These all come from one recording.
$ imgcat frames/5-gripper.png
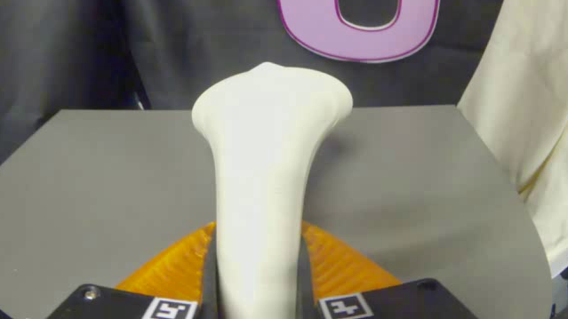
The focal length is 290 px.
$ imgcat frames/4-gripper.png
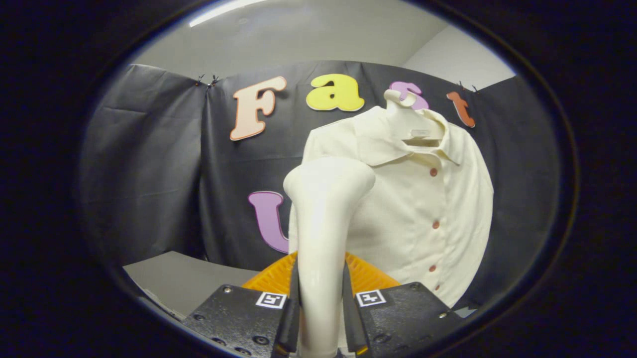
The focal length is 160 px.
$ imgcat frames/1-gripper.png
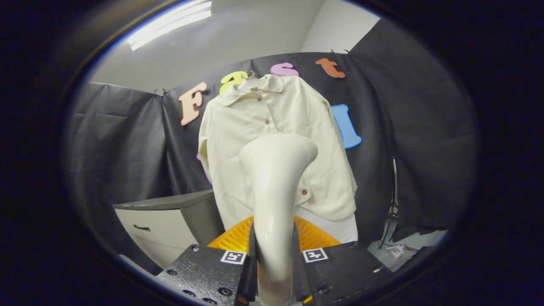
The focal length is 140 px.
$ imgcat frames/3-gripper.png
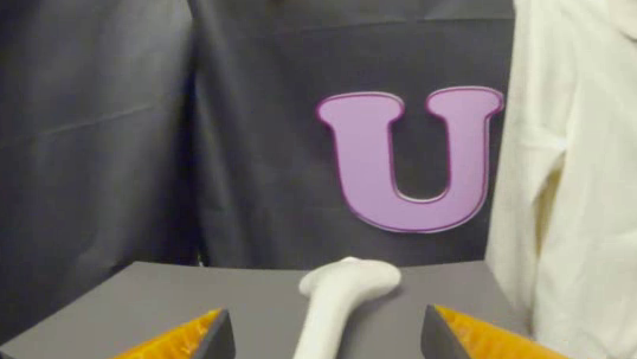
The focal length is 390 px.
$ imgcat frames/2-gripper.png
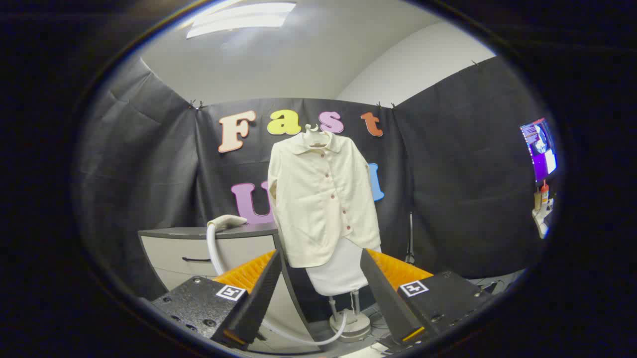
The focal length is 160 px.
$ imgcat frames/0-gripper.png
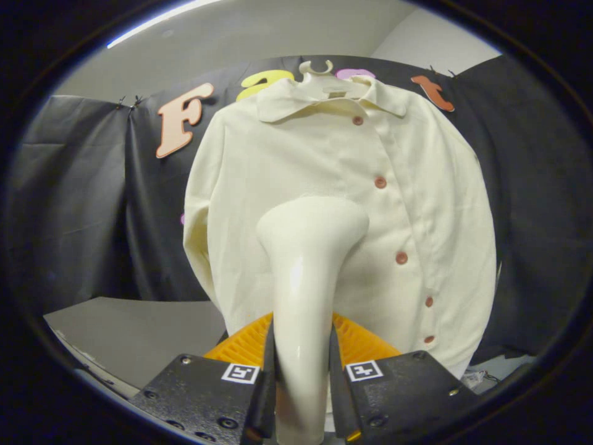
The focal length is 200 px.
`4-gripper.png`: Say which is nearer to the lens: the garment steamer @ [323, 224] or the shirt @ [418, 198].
The garment steamer

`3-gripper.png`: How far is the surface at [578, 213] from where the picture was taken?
About 274 millimetres

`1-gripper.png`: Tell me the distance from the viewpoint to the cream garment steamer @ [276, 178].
About 124 millimetres

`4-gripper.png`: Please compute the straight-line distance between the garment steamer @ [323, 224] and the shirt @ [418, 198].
About 179 millimetres

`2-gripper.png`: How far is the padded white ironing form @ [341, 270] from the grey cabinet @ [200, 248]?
About 485 millimetres

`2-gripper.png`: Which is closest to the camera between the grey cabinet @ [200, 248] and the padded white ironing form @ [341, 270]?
The grey cabinet

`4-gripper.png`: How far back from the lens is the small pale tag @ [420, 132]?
About 243 millimetres

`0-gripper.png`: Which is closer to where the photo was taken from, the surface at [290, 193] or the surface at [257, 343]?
The surface at [257, 343]

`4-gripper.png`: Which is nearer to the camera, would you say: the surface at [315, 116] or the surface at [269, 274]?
The surface at [269, 274]

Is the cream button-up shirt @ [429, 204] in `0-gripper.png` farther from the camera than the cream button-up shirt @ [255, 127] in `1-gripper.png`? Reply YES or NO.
NO

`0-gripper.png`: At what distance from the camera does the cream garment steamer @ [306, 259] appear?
About 122 millimetres

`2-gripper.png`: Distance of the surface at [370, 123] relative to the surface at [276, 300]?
About 1423 millimetres

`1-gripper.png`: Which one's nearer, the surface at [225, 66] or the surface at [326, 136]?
The surface at [326, 136]

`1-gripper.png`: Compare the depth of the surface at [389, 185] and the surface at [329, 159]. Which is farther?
The surface at [389, 185]

